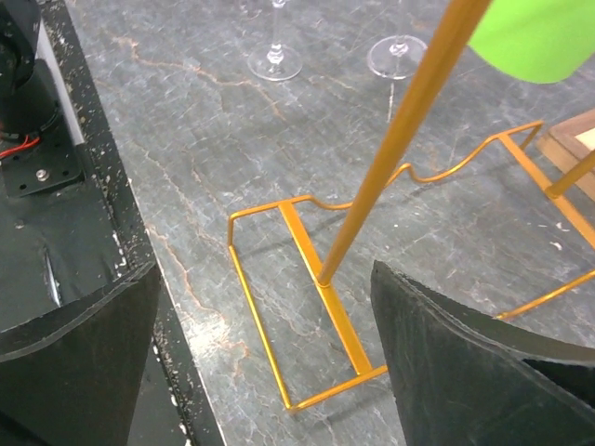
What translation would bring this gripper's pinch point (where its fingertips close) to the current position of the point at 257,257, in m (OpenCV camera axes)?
(-0.024, 0.014, 0.212)

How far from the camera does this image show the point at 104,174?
1.295 ft

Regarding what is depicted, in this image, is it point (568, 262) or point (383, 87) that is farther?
point (383, 87)

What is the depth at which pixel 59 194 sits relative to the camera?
1.220 feet

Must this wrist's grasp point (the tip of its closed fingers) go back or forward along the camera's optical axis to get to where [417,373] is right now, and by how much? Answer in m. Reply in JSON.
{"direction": "back", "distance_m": 0.042}

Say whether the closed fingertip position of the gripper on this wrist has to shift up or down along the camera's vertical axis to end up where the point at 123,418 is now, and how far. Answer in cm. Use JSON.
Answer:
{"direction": "down", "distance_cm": 3.8}

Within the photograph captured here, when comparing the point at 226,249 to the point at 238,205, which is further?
the point at 238,205

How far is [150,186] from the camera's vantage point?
39.0cm

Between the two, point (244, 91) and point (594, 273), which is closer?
point (594, 273)

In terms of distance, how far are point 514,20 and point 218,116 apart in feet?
0.998

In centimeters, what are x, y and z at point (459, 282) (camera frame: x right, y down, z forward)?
(14.4, 5.3, 37.0)

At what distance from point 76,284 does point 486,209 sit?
1.287ft

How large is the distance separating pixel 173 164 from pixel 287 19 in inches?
11.47

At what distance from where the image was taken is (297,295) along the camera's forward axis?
0.347m

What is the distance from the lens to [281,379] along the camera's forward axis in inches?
12.11

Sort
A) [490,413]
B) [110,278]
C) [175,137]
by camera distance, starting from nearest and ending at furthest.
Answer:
[490,413] < [110,278] < [175,137]

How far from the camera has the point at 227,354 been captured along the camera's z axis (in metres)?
0.315

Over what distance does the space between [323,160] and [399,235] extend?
11.1 cm

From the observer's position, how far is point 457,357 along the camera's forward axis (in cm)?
8.4

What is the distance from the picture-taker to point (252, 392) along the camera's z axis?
0.991 feet

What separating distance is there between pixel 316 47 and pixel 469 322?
505 mm

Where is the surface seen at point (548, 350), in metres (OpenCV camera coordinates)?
(0.043, 0.022, 0.071)

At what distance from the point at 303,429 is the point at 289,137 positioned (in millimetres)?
286

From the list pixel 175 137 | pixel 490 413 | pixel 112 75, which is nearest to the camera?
pixel 490 413

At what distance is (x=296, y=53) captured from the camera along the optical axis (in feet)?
1.700

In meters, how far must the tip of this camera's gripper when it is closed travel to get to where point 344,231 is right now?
0.090

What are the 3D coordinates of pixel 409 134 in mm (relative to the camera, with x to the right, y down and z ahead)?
(42, -33, 154)
